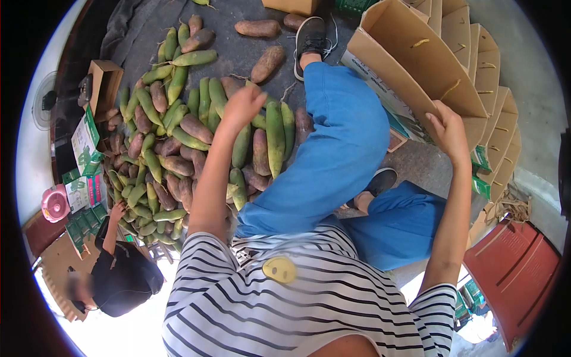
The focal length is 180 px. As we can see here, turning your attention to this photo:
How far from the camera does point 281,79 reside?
60.1cm

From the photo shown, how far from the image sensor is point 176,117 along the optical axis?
591mm

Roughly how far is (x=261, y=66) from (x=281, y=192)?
46.0 cm

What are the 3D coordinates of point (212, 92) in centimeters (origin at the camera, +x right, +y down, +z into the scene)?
(-29.3, -28.9, 55.3)

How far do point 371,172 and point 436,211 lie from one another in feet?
0.67

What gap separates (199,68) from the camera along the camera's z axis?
0.60 meters

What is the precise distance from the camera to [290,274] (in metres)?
0.21

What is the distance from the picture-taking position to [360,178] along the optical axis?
10.72 inches

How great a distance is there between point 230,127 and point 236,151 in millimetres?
331

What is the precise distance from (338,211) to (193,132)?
22.75 inches

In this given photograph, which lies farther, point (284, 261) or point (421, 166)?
point (421, 166)

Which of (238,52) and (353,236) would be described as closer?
(353,236)

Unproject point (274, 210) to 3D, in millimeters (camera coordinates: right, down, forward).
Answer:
(-40, 67, 336)

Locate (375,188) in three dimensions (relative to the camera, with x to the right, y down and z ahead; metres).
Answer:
(0.292, 0.053, 0.627)

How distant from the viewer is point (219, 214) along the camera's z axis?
321 millimetres

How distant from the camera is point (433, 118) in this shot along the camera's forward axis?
0.27 m

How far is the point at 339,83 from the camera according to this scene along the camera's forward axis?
0.924 ft

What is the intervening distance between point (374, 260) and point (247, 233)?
1.024ft

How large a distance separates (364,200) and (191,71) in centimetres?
88.4

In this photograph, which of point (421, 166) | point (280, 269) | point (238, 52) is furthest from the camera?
point (421, 166)

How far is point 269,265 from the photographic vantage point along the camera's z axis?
0.708ft

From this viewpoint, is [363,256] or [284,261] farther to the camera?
[363,256]

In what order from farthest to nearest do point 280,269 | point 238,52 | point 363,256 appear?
point 238,52 > point 363,256 > point 280,269
